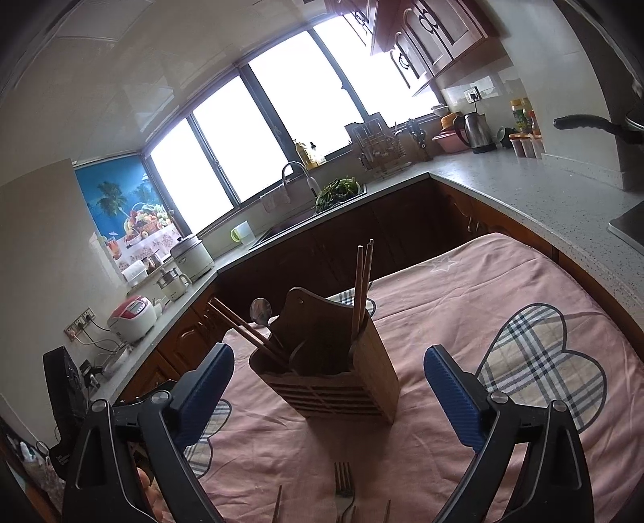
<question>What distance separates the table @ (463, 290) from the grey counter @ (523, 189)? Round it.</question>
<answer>38cm</answer>
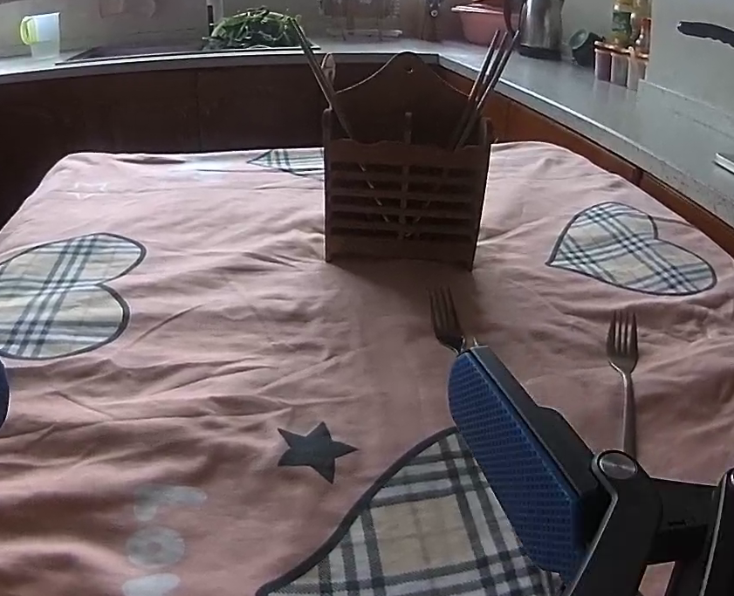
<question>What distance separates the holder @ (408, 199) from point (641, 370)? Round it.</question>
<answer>25cm</answer>
